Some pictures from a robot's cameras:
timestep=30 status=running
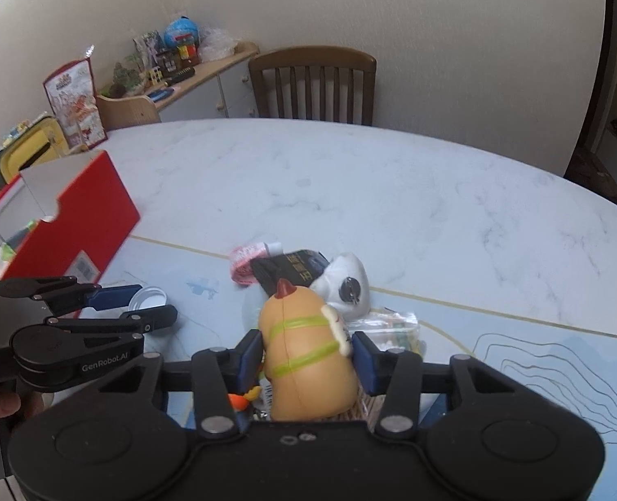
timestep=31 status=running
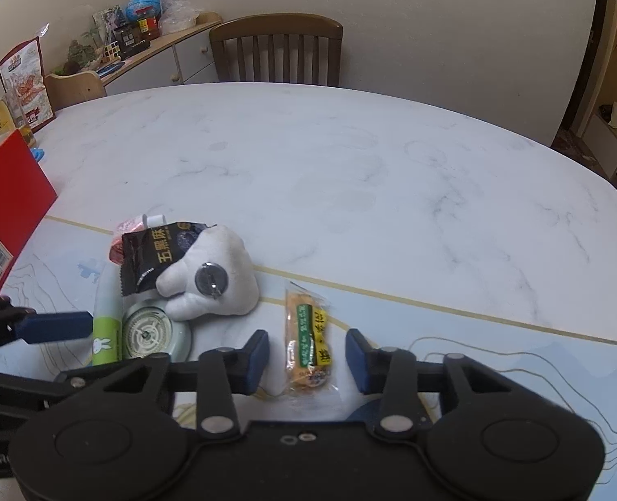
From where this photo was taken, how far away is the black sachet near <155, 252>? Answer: 165 millimetres
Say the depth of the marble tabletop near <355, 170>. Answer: 261 millimetres
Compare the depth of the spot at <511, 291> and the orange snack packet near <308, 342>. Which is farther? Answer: the spot at <511, 291>
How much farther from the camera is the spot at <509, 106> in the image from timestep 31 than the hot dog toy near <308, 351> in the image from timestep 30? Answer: 698 millimetres
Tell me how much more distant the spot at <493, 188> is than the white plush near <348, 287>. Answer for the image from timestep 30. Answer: 125 millimetres
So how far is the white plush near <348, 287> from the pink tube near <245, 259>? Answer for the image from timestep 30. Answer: 93 millimetres
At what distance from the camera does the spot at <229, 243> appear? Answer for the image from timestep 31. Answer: 163 millimetres
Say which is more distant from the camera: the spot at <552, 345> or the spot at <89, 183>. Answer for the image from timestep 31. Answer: the spot at <89, 183>
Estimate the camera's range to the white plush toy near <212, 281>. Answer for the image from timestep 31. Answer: 156 millimetres
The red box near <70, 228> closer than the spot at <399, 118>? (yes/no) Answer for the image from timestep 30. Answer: yes
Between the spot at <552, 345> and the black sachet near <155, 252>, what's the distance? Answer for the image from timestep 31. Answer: 268 millimetres
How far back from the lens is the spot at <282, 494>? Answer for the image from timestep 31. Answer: 37 millimetres
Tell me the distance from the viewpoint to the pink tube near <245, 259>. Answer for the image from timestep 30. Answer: 255 millimetres
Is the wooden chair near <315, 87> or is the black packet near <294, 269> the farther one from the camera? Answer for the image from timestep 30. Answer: the wooden chair
